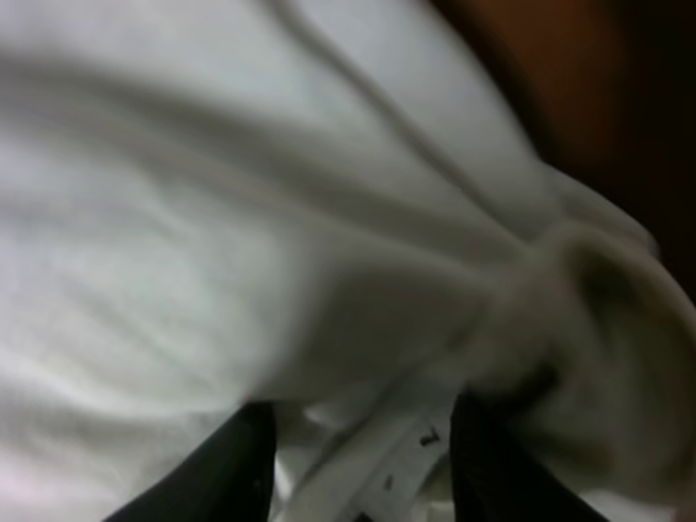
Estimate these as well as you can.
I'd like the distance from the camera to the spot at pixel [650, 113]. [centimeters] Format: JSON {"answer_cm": 9.9}
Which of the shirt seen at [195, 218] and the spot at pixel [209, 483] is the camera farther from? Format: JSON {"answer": "shirt seen at [195, 218]"}
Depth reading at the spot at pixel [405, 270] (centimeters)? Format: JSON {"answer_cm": 10.3}
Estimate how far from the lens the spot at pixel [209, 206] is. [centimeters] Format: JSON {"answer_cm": 10.4}
